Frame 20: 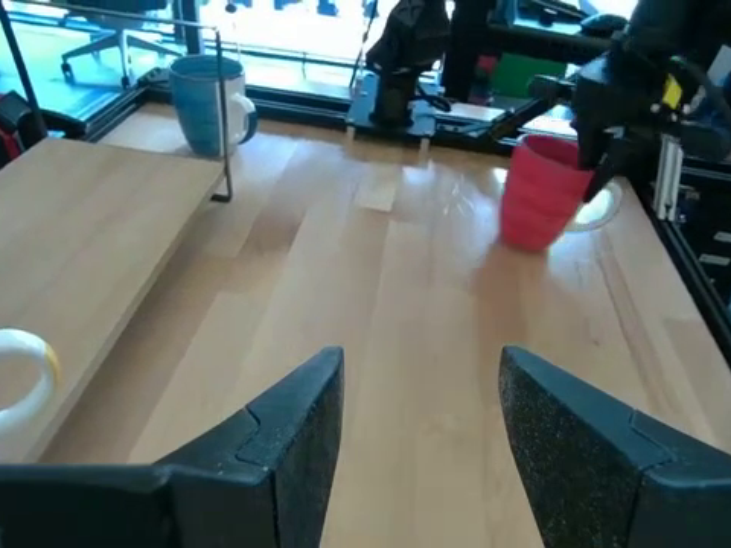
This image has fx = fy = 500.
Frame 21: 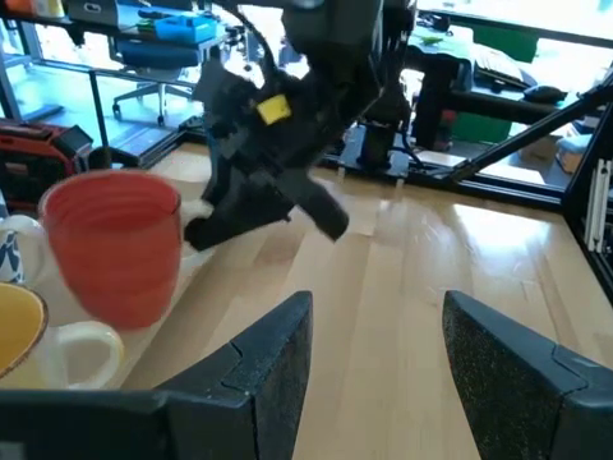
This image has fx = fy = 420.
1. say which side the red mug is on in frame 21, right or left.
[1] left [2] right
[1]
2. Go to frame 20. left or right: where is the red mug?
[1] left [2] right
[2]
